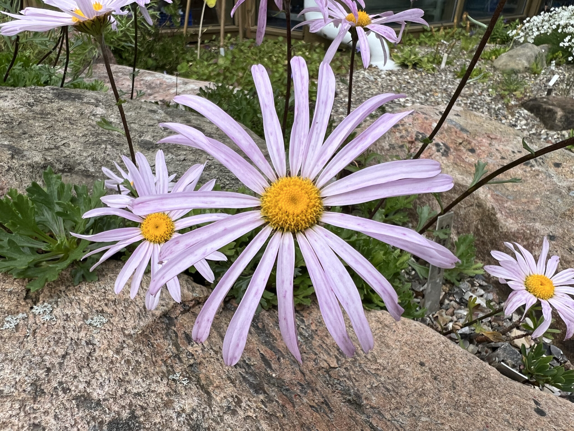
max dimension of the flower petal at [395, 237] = 0.03 metres
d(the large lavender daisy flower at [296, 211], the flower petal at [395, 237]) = 0.03 metres
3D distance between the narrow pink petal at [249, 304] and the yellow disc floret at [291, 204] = 0.03 metres
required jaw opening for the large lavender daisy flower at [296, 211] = 0.08 metres
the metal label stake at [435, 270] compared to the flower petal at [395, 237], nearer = The flower petal
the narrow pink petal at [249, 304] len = 0.03 metres
